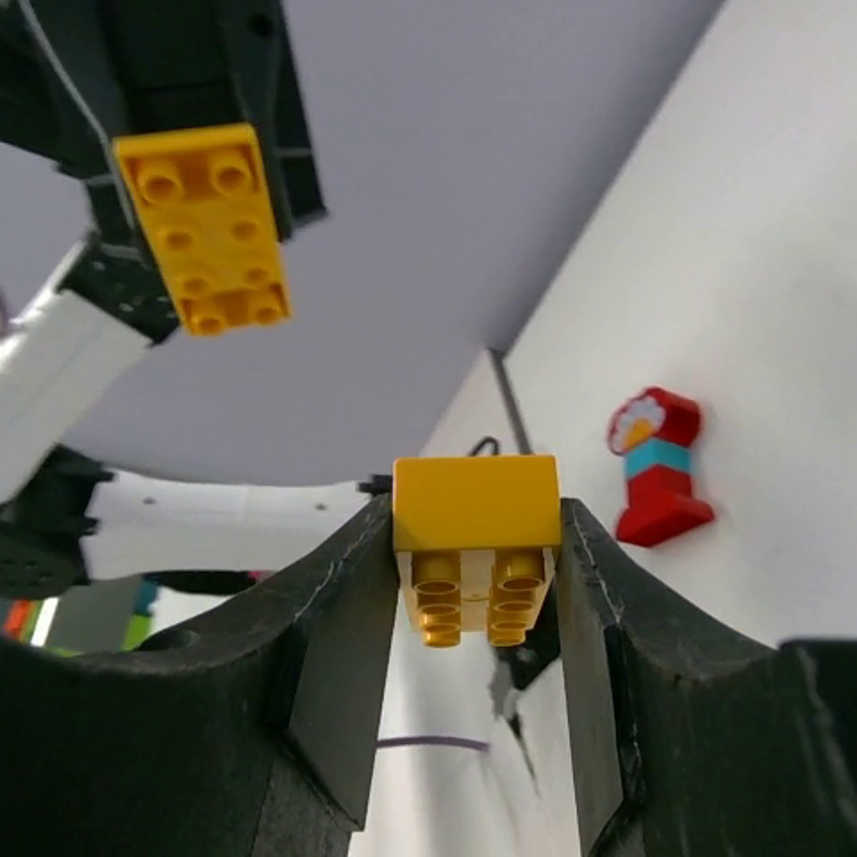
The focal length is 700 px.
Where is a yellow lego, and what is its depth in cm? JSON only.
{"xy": [195, 183], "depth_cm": 17.1}
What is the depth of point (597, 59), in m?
0.639
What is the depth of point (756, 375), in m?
0.435
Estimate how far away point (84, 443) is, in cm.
81.7
